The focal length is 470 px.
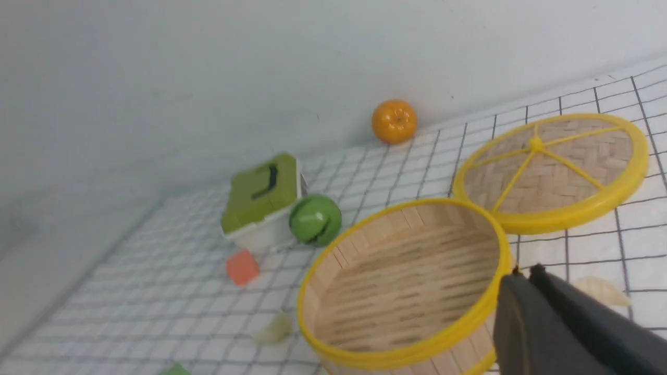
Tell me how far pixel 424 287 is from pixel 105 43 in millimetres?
861

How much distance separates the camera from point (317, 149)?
3.268ft

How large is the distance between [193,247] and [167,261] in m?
0.058

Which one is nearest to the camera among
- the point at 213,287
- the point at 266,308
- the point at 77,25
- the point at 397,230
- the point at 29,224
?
the point at 397,230

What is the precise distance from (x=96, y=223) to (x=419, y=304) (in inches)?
44.44

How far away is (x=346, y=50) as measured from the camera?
83.6cm

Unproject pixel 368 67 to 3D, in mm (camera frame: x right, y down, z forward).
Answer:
(45, -230, 845)

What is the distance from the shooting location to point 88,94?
3.561 ft

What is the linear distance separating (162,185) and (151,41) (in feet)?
1.309

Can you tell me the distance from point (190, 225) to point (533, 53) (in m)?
0.734

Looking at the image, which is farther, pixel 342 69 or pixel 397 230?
pixel 342 69

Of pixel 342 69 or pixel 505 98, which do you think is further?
pixel 342 69

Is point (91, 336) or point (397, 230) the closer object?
point (397, 230)

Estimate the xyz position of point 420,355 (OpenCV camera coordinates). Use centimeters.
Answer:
(6.3, 12.9, 38.4)

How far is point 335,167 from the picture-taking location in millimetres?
909

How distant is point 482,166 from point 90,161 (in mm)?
1045

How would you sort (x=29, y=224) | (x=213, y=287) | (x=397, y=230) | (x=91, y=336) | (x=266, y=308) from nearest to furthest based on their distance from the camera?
(x=397, y=230), (x=266, y=308), (x=213, y=287), (x=91, y=336), (x=29, y=224)

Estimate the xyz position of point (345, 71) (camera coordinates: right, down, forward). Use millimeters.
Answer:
(3, -229, 863)

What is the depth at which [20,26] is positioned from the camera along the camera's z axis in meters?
1.016

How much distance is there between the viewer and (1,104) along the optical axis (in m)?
1.189

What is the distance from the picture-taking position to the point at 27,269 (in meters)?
1.245

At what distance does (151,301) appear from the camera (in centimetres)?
80.1

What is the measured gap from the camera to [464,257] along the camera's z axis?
500 millimetres
